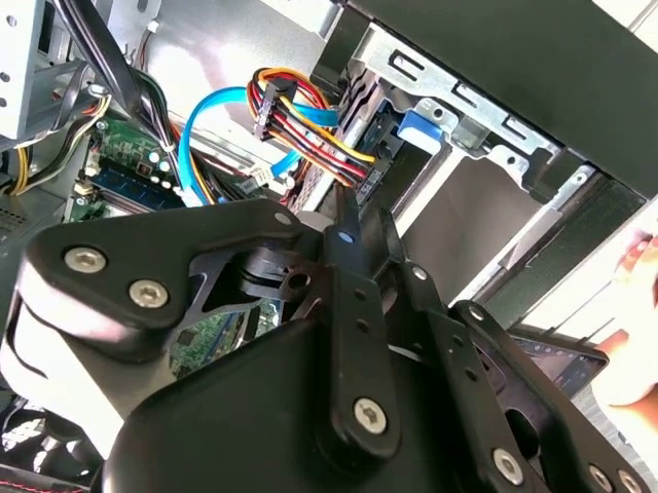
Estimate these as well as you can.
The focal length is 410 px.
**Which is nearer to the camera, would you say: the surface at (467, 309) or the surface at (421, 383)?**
The surface at (421, 383) is the nearer one.

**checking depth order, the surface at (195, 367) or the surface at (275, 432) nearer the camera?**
The surface at (275, 432) is the nearer one.

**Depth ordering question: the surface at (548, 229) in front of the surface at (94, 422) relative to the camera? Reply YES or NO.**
NO

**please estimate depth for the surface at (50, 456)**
Its depth is about 313 mm.

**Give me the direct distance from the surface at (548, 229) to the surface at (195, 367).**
Roughly 386 mm.

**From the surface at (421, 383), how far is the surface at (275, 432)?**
That's roughly 37 mm.

